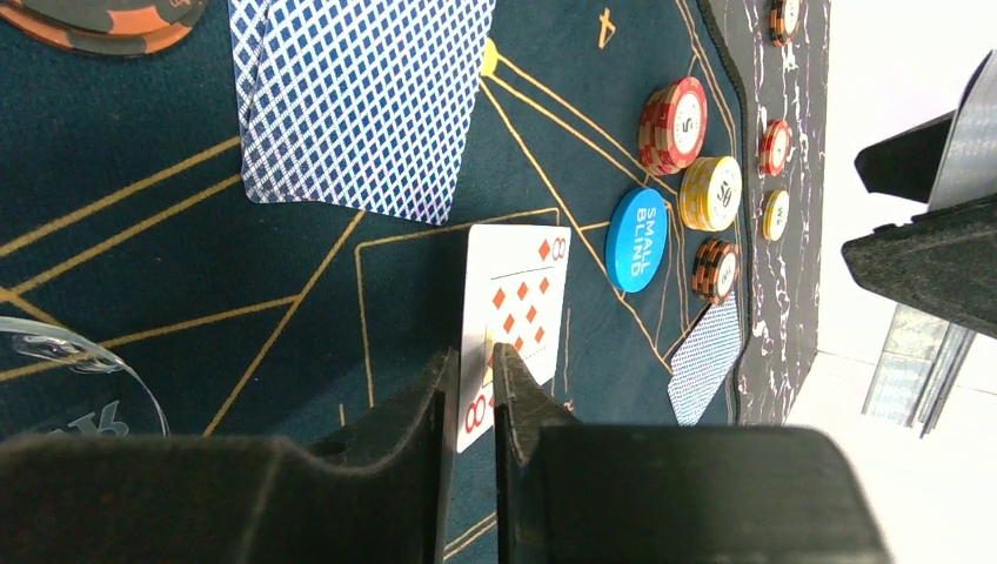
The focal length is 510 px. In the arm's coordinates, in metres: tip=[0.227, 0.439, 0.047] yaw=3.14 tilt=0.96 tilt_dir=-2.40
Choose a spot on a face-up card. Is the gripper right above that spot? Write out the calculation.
Face-up card: at (523, 295)
Spot straight below the gripper: (423, 328)
Offset right in the picture: about 0.029 m
Offset up in the picture: about 0.009 m
Picture right, in the arm's axes = (cos(yaw), sin(yaw)) = (cos(3.14), sin(3.14)) = (-1.000, 0.002)
Picture up, in the arm's axes = (-sin(yaw), cos(yaw)) = (-0.002, -1.000)
Move = offset right * picture right + offset up * picture up = 0.029 * (-1.000, 0.002) + 0.009 * (-0.002, -1.000) = (-0.029, -0.009) m
Goal = tip + move = (0.227, 0.439) + (-0.029, -0.009) = (0.198, 0.430) m
Distance to move = sqrt((-0.029)^2 + (-0.009)^2) = 0.030 m
Lined up (within 0.02 m)? 0.030 >= 0.02, so no
